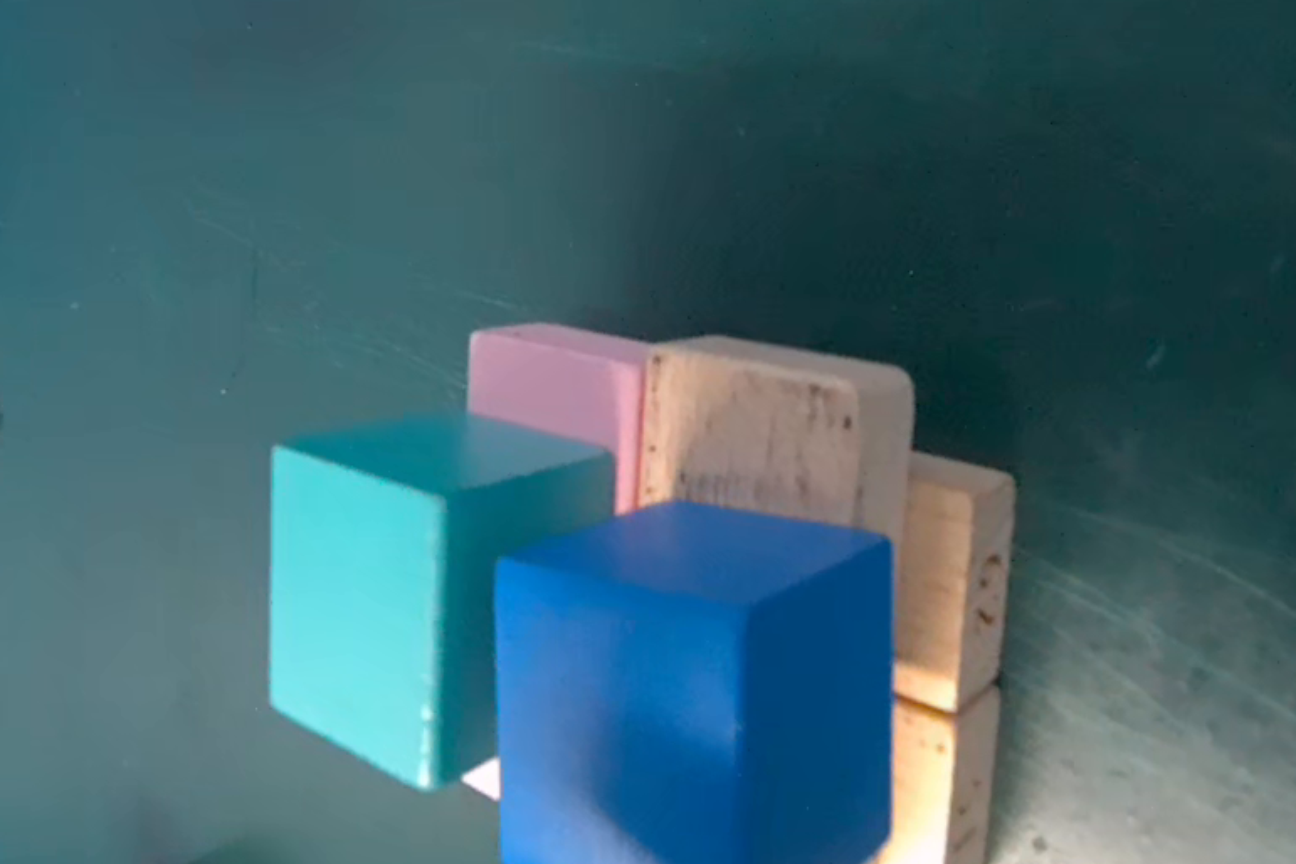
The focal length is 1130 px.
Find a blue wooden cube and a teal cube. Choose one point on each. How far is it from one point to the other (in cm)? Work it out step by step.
Blue wooden cube: at (695, 632), depth ≈ 9.6 cm
Teal cube: at (404, 506), depth ≈ 11.8 cm
Difference in the image plane ≈ 3.0 cm
Depth difference = 11.8 − 9.6 = 2.2 cm
Straight-line distance = √(difference in the image plane² + depth difference²) = √(3.0² + 2.2²) = 3.7 cm
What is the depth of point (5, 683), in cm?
31.7
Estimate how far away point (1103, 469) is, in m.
0.131
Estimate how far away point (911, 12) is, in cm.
14.3
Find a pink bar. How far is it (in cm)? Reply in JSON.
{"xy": [560, 380], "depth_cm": 14.3}
